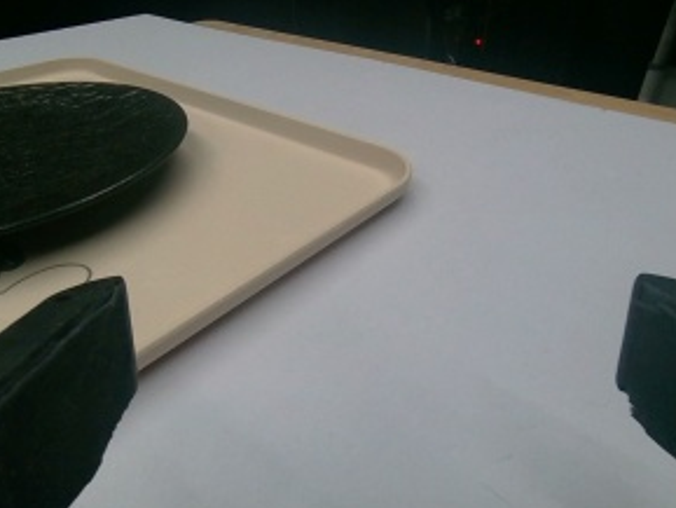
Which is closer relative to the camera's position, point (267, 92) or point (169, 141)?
point (169, 141)

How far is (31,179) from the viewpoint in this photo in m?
0.262

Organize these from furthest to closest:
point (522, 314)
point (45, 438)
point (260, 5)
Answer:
point (260, 5) > point (522, 314) > point (45, 438)

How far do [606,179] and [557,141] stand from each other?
5.2cm

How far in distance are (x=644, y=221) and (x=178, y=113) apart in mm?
257

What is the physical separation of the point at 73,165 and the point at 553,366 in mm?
256

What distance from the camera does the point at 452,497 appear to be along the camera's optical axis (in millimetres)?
137

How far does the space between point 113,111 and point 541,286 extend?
276 millimetres

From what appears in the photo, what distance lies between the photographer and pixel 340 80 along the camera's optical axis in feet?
1.433

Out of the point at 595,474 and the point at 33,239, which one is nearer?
the point at 595,474

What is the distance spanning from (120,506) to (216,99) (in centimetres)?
28.8

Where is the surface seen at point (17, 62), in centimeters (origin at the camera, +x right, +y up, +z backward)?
(-31.7, 19.0, -49.7)

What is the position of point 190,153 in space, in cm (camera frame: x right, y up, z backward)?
(-9.0, 6.1, -30.8)

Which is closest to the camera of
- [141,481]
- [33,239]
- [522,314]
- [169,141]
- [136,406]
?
[141,481]

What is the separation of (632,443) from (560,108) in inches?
11.30

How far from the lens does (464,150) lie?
31.6 centimetres

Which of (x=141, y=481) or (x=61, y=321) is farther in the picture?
(x=141, y=481)

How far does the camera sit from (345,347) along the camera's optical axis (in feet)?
0.597

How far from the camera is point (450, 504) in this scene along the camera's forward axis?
0.446 ft

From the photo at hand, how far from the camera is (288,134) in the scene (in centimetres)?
32.1

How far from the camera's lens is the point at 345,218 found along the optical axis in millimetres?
227

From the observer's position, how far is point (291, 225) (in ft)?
0.784

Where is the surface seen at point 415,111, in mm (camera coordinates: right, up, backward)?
(57, 105, -375)
